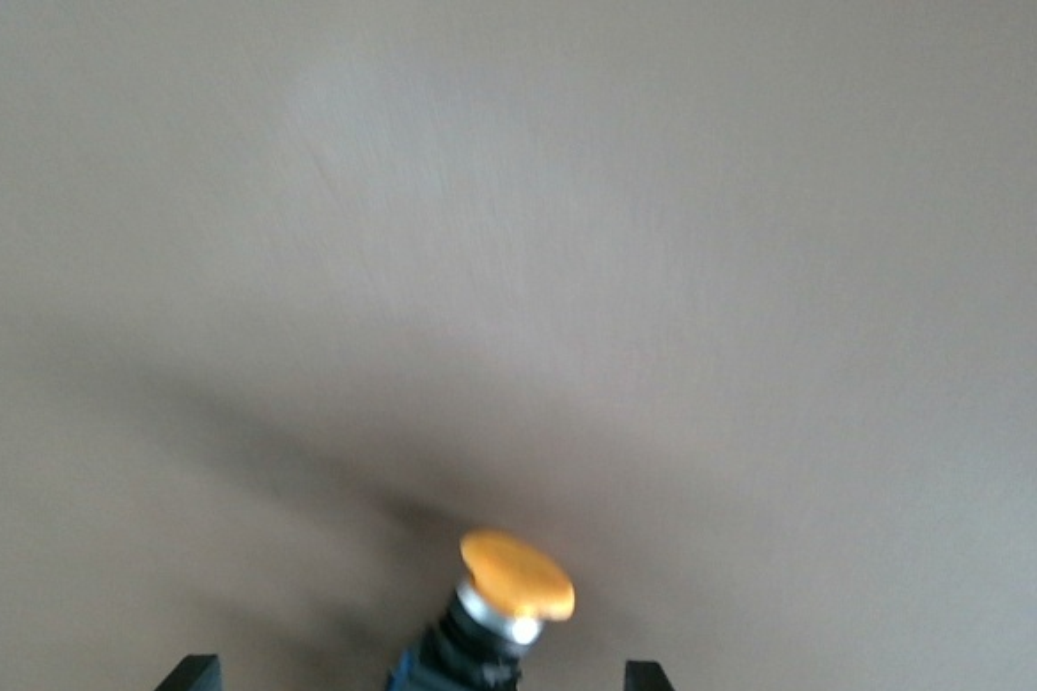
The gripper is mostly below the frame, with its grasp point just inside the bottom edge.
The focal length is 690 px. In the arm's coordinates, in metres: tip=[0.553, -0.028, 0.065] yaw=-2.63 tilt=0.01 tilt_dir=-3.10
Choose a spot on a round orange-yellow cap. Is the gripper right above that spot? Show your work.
Round orange-yellow cap: pixel (507, 606)
Where the gripper would land: (438, 580)
Offset right in the image ≈ 0.022 m
Offset up in the image ≈ 0.000 m
Image right, in the arm's axes = (cos(yaw), sin(yaw)) = (cos(-2.63), sin(-2.63)) = (-0.872, -0.490)
Image up, in the arm's axes = (-sin(yaw), cos(yaw)) = (0.490, -0.872)
Move = offset right · image right + offset up · image up = 0.022 · (-0.872, -0.490) + 0.000 · (0.490, -0.872) = (-0.019, -0.011) m
Goal = tip + move = (0.553, -0.028) + (-0.019, -0.011) = (0.534, -0.039) m
Distance to move = √((-0.019)² + (-0.011)²) = 0.022 m
Lined up (within 0.02 m)? 0.022 ≥ 0.02, so no
